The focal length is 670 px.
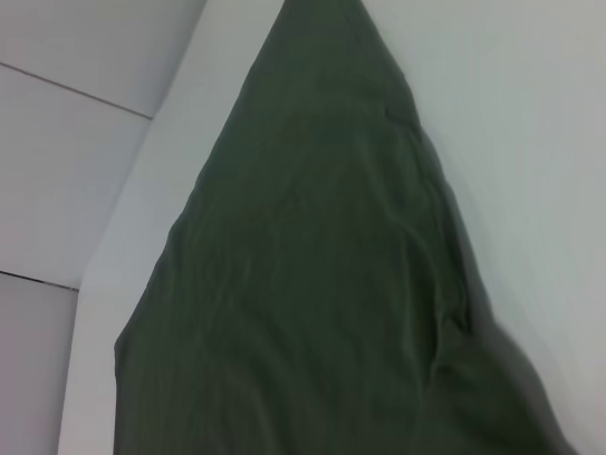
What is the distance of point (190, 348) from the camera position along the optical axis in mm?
573

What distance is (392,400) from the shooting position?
0.954 feet

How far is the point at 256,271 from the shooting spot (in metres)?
0.487

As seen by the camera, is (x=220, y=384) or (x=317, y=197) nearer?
(x=317, y=197)

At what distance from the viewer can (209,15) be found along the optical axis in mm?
872

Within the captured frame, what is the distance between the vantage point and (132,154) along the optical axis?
41.70 inches

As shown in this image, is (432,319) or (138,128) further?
(138,128)

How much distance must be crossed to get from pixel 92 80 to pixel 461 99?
0.757m

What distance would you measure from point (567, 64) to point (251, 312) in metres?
0.282

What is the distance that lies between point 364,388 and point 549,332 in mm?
110

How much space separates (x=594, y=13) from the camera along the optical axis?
0.824 ft

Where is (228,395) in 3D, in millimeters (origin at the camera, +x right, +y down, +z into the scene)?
(-52, 116, 468)

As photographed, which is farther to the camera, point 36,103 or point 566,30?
point 36,103

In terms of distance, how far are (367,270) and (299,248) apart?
0.306 ft

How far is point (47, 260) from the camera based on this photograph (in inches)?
46.72

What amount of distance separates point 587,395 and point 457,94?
16.2 cm

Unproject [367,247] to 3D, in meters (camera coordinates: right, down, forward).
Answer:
(0.034, 0.010, 0.349)

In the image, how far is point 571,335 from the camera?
218 mm

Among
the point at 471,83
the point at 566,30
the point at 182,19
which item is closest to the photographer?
the point at 566,30

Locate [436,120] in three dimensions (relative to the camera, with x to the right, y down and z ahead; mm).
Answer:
(65, -52, 329)

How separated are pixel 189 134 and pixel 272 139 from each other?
11.61 inches

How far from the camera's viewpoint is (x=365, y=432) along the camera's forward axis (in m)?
0.303

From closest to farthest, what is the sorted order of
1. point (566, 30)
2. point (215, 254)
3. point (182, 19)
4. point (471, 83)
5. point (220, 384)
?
point (566, 30)
point (471, 83)
point (220, 384)
point (215, 254)
point (182, 19)
